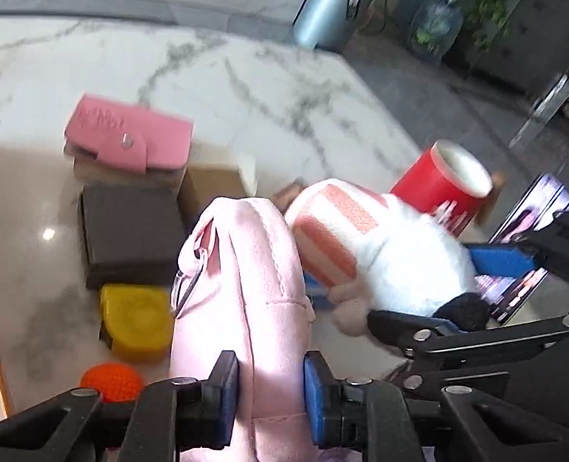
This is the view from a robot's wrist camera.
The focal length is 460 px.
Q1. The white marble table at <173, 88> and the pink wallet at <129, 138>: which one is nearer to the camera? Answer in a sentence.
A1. Checking the white marble table at <173, 88> against the pink wallet at <129, 138>, the one with less depth is the pink wallet.

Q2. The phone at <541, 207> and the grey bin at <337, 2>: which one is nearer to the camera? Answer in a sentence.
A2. Checking the phone at <541, 207> against the grey bin at <337, 2>, the one with less depth is the phone.

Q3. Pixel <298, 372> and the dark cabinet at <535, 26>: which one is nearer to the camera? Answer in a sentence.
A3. Checking pixel <298, 372> against the dark cabinet at <535, 26>, the one with less depth is pixel <298, 372>.

